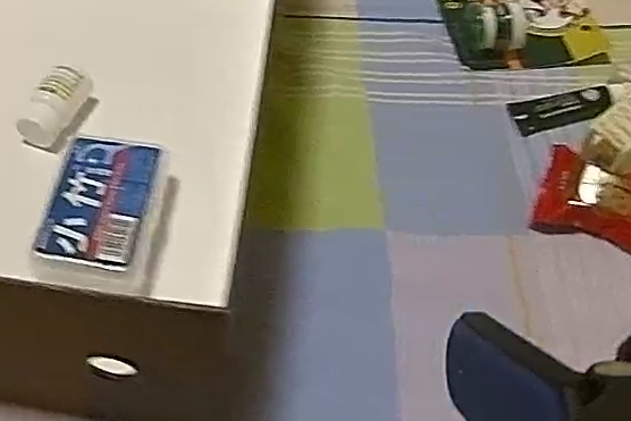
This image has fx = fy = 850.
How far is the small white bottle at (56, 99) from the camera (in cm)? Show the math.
Actual size ≈ 5.2 cm
Edge pixels: (29, 144), (76, 68)
Apparent size = √((76 - 29)² + (144 - 68)²) = 89 px
Distance from the camera = focal length × actual size / apparent size = 850 × 5.2 / 89 = 49.7 cm
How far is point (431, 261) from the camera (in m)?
0.435
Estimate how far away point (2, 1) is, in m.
0.574
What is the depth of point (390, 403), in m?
0.383
